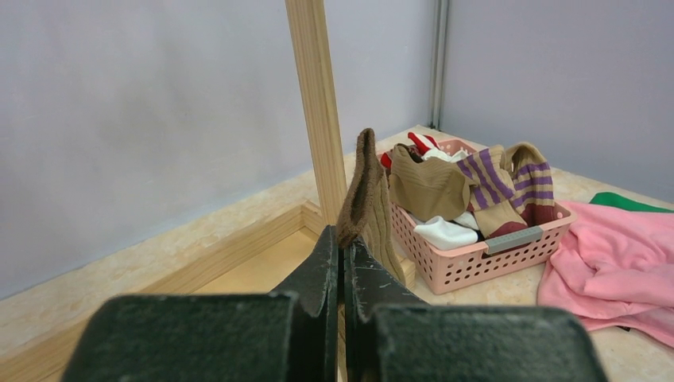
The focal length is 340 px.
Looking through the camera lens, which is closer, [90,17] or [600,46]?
[90,17]

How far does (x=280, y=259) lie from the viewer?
1.739 ft

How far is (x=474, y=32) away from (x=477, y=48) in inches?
1.55

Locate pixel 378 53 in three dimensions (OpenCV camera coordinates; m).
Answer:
(0.085, -0.321, 0.802)

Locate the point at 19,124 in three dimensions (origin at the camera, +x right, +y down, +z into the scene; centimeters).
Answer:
(-44.2, -9.1, 46.5)

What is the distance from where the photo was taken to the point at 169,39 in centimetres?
53.6

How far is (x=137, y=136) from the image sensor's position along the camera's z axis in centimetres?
55.8

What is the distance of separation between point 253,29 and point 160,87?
0.192 meters

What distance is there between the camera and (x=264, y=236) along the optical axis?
539mm

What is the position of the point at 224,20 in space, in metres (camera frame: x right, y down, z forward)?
(-0.199, -0.287, 0.575)

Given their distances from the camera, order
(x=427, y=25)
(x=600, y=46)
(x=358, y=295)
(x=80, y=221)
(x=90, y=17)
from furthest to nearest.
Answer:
(x=427, y=25) → (x=600, y=46) → (x=80, y=221) → (x=90, y=17) → (x=358, y=295)

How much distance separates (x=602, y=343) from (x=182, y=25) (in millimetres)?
714

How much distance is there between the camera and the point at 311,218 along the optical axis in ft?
1.842

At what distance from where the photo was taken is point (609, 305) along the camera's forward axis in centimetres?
39.1

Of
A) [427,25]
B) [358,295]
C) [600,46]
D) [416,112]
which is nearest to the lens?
[358,295]

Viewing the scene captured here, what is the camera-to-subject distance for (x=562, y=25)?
2.213 feet

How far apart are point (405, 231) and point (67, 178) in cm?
51.7

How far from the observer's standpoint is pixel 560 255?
464 mm

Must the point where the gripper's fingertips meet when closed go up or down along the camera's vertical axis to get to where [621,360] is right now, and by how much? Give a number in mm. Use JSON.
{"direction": "down", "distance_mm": 161}

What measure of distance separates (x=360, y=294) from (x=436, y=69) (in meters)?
0.946

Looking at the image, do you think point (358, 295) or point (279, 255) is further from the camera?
point (279, 255)

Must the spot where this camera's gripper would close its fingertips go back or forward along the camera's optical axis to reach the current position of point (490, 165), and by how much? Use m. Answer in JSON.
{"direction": "forward", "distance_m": 0.302}

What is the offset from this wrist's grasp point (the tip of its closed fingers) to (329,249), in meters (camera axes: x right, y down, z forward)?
(-0.004, 0.000, -0.034)

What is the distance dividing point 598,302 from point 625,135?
0.432 metres

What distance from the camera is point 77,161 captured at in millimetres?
519

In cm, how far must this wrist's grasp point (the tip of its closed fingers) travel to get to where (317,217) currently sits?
40.3

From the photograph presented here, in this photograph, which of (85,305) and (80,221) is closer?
(85,305)
